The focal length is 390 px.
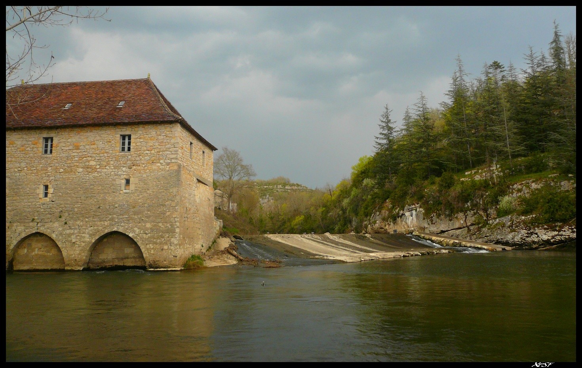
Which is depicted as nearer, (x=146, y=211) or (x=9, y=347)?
(x=9, y=347)

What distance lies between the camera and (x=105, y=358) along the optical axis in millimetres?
5246

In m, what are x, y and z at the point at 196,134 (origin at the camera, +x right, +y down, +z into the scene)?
(-4.94, -2.58, 20.31)

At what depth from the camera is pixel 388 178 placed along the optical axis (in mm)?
48625

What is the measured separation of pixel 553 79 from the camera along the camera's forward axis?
141 ft

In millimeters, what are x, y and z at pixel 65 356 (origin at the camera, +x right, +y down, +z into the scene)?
(-3122, 2389, 5371)

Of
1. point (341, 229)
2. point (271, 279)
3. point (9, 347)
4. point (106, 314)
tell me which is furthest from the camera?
point (341, 229)

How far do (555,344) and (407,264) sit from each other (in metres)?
14.3

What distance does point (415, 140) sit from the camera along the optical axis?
49625 millimetres

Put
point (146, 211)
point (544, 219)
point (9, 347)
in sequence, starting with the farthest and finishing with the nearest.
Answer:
point (544, 219) → point (146, 211) → point (9, 347)

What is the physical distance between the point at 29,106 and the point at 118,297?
1533 centimetres

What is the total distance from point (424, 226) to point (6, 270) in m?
32.7

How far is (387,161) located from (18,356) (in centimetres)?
4745

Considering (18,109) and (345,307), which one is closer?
(345,307)

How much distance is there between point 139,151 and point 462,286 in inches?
581

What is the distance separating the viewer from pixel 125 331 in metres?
6.76

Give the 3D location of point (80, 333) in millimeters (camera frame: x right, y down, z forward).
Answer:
(-3589, 2561, 6641)

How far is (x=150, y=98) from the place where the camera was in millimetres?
19781

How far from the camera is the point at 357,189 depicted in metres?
52.4

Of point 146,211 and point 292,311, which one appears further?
point 146,211

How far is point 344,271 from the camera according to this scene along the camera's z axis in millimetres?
16344

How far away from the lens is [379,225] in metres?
42.2

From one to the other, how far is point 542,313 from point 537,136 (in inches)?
1585
